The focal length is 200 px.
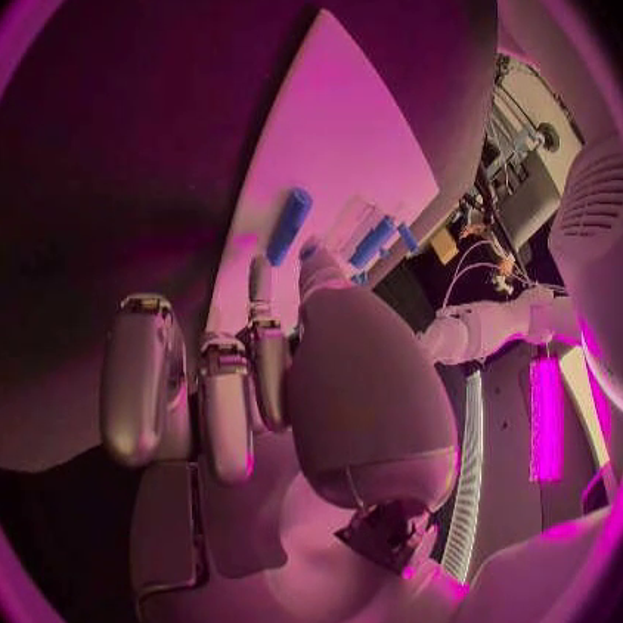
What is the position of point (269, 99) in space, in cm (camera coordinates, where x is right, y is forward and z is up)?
(-1.7, 6.7, 7.4)

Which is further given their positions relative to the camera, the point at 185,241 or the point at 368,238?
the point at 368,238

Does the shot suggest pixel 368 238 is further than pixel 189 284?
Yes

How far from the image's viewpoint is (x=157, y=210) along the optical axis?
0.07 meters

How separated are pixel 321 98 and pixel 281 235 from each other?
0.229ft

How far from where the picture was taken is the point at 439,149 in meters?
0.19

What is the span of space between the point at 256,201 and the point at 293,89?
5.3 centimetres

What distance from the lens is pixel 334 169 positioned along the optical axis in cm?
12.3

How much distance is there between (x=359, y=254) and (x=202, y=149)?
184 millimetres

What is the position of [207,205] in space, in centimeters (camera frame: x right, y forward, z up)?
(-5.4, 8.9, 4.4)

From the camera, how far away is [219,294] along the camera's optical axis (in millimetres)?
152

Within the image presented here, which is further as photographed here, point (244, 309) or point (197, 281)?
point (244, 309)

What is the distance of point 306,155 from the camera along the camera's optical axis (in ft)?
0.33

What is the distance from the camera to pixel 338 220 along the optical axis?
180 mm

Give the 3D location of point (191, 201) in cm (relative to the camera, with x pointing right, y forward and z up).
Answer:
(-5.8, 8.1, 4.4)

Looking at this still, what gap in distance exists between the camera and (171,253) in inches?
3.70

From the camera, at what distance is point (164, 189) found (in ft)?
0.22

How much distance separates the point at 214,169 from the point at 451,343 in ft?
1.58

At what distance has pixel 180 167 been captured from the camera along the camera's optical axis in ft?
0.21

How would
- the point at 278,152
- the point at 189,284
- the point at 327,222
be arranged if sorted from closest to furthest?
the point at 278,152
the point at 189,284
the point at 327,222

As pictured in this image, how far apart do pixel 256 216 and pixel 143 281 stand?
0.250 feet

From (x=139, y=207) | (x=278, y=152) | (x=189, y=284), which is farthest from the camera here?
(x=189, y=284)
